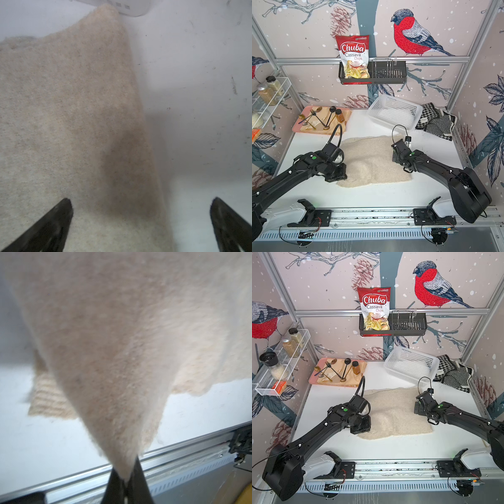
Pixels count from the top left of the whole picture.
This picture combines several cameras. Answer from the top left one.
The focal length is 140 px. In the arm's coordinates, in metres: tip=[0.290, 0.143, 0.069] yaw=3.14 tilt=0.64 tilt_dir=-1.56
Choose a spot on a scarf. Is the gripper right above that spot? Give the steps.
Scarf: pixel (35, 120)
Spot straight below the gripper: (139, 186)
Gap right in the image ≈ -0.105 m
Gap up in the image ≈ 0.062 m
Image right, in the arm's axes = (cos(yaw), sin(yaw)) = (cos(3.14), sin(3.14)) = (-1.000, 0.002)
Image up, in the arm's axes = (-sin(yaw), cos(yaw)) = (-0.002, -1.000)
Move = gap right × image right + gap up × image up = -0.105 × (-1.000, 0.002) + 0.062 × (-0.002, -1.000) = (0.105, -0.062) m
New position = tip + move = (0.290, 0.143) + (0.105, -0.062) = (0.395, 0.081) m
Distance to move = √(0.105² + (-0.062)²) = 0.122 m
Lined up (within 0.02 m)? 0.122 ≥ 0.02, so no
